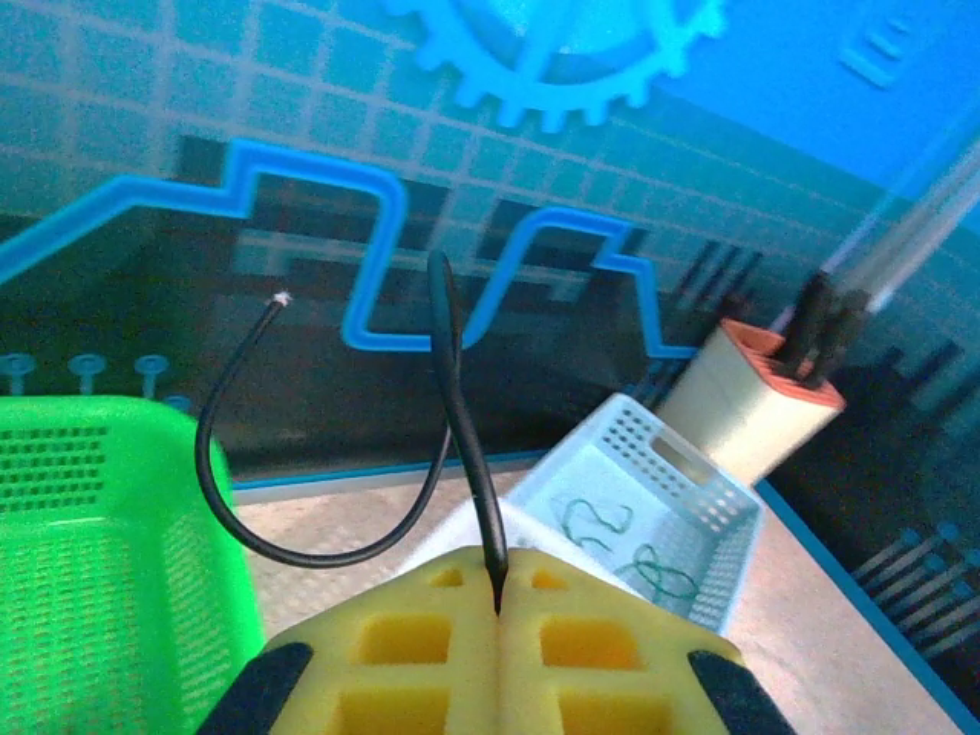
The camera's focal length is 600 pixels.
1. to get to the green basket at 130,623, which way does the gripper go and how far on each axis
24.3cm left, 25.7cm down, 19.9cm forward
